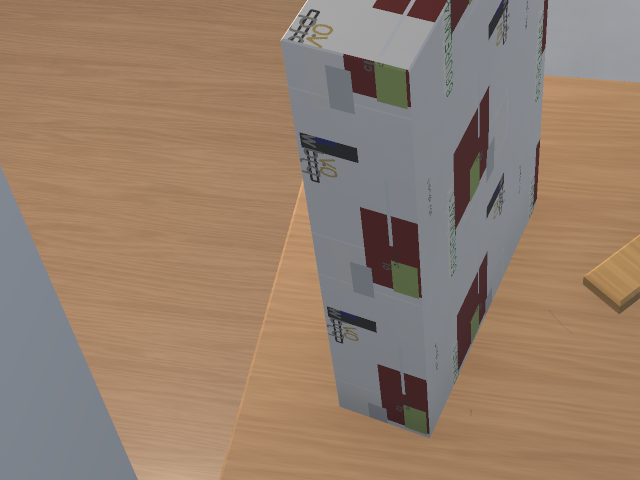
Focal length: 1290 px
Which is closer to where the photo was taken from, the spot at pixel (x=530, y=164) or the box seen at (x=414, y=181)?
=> box seen at (x=414, y=181)
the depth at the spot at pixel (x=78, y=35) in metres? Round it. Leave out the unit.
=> 2.13
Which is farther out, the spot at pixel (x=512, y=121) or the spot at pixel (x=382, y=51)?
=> spot at pixel (x=512, y=121)
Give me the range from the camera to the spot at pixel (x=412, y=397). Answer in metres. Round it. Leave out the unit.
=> 0.70
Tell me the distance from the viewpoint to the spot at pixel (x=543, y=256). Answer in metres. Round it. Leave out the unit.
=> 0.80
